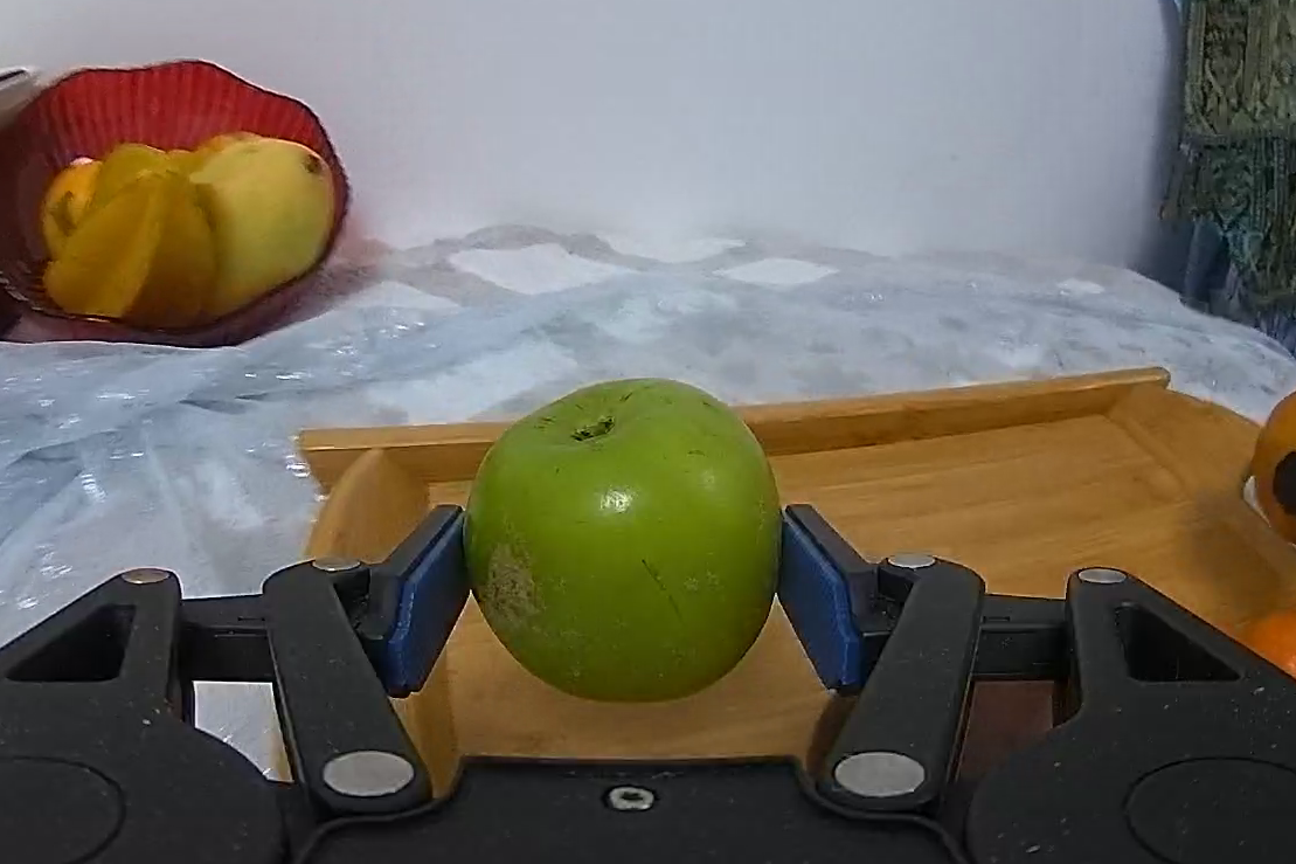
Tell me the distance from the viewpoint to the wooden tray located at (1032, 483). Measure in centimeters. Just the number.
31.4

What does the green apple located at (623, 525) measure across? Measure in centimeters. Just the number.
5.0

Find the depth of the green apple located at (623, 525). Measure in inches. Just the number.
4.9

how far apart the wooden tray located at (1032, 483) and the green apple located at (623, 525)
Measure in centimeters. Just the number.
25.1

